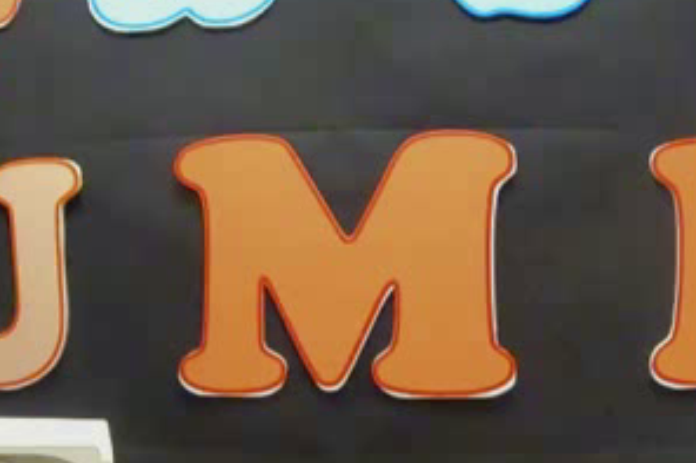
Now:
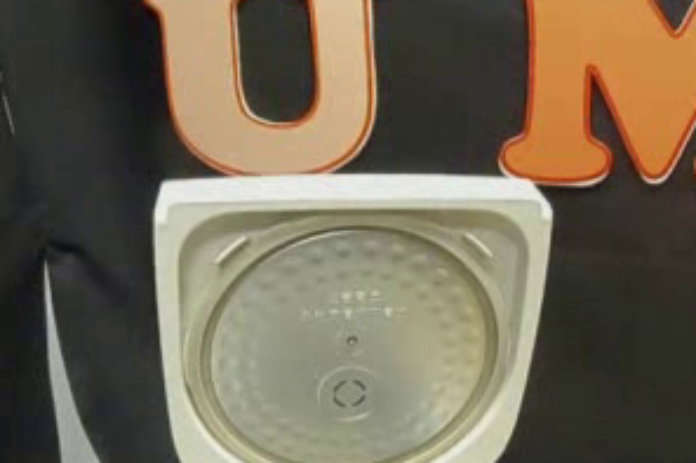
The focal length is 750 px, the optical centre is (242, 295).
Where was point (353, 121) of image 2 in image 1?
[49, 334]
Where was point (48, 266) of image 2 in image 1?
out of view
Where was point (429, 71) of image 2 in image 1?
[115, 285]
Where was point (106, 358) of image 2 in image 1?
out of view
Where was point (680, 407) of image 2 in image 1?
out of view
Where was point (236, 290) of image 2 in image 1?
out of view
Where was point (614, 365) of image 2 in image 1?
out of view
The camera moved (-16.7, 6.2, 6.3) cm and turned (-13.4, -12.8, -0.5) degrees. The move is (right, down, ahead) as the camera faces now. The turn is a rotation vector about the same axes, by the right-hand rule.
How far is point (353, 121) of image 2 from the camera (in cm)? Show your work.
Same point in image 1: (49, 334)
Lens distortion: too large to triangulate
Depth: about 85.3 cm
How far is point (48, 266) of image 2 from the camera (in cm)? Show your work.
Same point in image 1: out of view, so can't triangulate
Depth: about 112.6 cm
